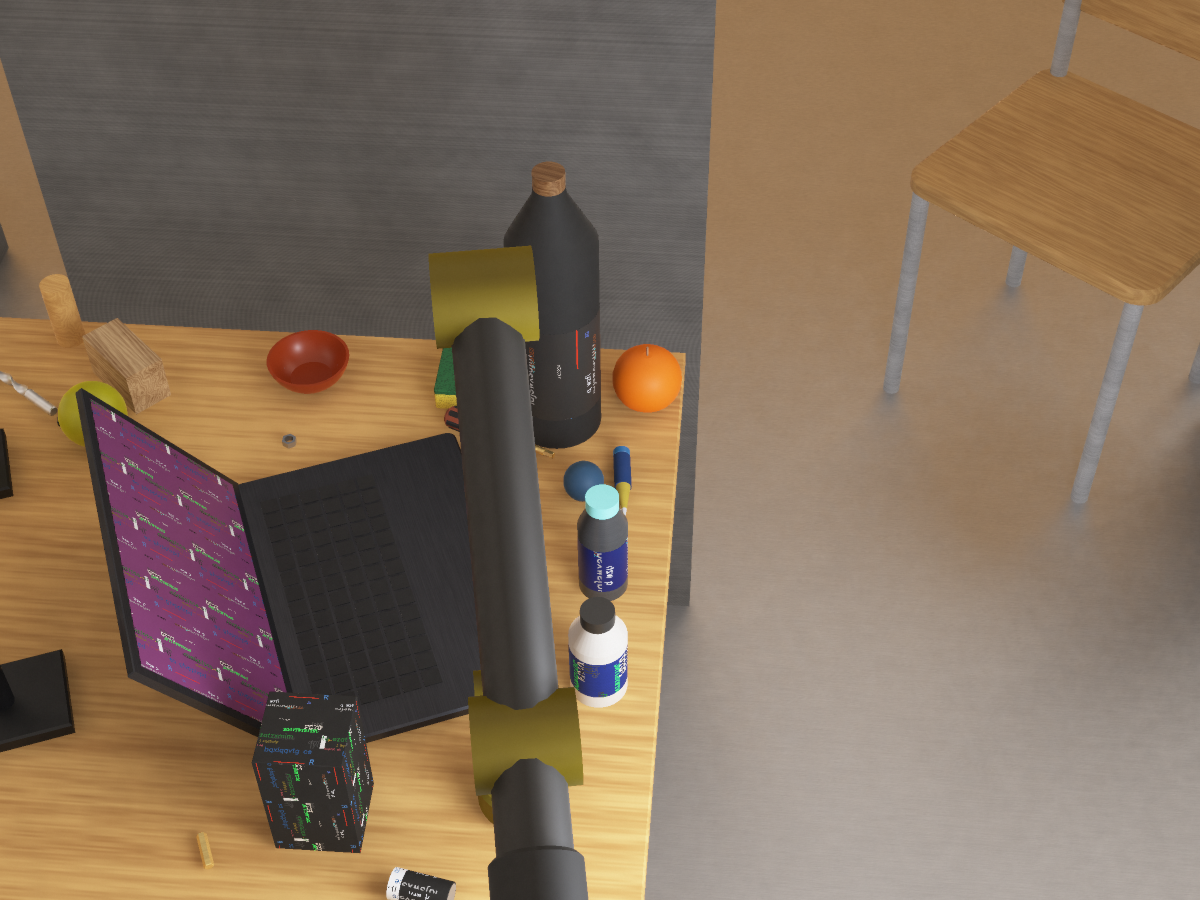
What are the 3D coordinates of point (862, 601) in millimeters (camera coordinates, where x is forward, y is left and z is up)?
(2674, -409, -236)

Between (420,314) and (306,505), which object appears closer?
(306,505)

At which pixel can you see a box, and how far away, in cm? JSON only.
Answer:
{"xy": [314, 771], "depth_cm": 132.2}

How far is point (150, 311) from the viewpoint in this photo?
231.3cm

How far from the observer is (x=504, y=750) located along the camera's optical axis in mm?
982

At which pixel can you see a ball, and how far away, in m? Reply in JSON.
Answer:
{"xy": [581, 479], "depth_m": 1.643}

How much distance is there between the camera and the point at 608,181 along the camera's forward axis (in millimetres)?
2087

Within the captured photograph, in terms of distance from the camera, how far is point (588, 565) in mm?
1553

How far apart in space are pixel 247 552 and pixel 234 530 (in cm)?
2.5

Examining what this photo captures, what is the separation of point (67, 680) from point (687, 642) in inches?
49.59

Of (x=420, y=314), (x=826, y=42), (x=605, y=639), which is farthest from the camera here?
(x=826, y=42)

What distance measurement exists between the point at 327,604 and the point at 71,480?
32.1 cm

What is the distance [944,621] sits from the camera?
8.681 ft

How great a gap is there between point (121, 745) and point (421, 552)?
320 millimetres

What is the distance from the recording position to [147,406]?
1.76m

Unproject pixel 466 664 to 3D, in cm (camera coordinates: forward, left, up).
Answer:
(152.3, 11.8, -19.0)

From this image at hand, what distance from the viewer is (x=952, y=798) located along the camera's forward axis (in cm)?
242.9

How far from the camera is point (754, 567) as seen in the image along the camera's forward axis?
8.937 feet

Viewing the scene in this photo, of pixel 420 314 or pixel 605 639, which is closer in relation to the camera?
pixel 605 639
